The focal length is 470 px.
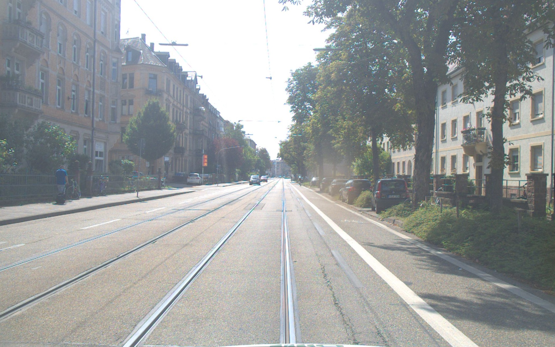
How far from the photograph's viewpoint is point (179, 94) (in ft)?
251

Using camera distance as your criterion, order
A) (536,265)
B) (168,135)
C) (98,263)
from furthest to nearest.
(168,135) > (98,263) > (536,265)

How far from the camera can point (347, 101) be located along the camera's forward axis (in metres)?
28.7

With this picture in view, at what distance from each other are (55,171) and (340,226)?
650 inches

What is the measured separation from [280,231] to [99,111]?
34475 millimetres

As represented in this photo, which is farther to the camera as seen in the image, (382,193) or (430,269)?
(382,193)

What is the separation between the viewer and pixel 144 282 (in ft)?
22.2

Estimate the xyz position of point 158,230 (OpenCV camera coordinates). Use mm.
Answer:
(-3356, 1546, 12638)

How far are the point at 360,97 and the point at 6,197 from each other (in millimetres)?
18037

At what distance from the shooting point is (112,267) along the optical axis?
7.96 meters

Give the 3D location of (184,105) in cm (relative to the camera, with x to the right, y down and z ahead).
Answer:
(-1641, -1043, 7890)

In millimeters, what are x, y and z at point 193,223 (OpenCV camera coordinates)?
(-2772, 1586, 14682)

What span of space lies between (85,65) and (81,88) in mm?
2128

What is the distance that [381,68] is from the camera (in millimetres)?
25140

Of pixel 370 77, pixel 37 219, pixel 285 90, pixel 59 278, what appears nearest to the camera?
pixel 59 278

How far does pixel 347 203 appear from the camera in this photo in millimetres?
29502

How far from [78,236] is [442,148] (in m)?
38.4

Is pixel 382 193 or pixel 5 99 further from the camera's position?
pixel 5 99

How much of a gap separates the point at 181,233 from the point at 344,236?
4.27m

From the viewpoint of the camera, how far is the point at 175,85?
73.2 meters

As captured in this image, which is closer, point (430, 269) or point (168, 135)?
point (430, 269)

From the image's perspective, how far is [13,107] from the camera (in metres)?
27.8

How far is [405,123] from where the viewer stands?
2307 centimetres
